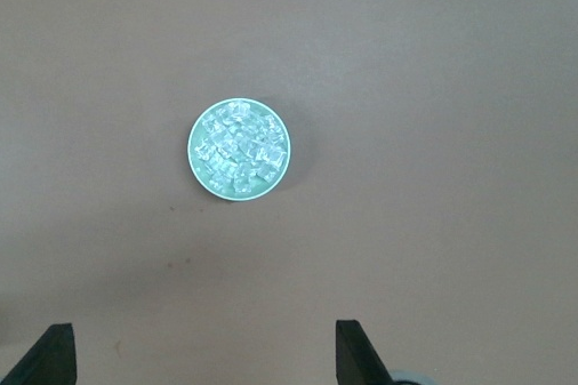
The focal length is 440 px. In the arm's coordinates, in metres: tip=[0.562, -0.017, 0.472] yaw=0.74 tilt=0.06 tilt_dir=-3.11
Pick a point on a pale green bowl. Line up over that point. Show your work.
Pale green bowl: at (259, 186)
Going straight down, the gripper lands at: (239, 188)
Error right in the picture ≈ 0.028 m
Error up in the picture ≈ 0.002 m
Picture right, in the arm's axes = (cos(yaw), sin(yaw)) = (cos(0.74), sin(0.74)) = (0.738, 0.674)
Picture up, in the arm's axes = (-sin(yaw), cos(yaw)) = (-0.674, 0.738)
Move = error right × picture right + error up × picture up = 0.028 × (0.738, 0.674) + 0.002 × (-0.674, 0.738) = (0.019, 0.020) m
Target = tip + move = (0.562, -0.017) + (0.019, 0.020) = (0.581, 0.003) m
Length of the move = √(0.019² + 0.020²) = 0.028 m
Lined up already (within 0.02 m)? 0.028 ≥ 0.02, so no
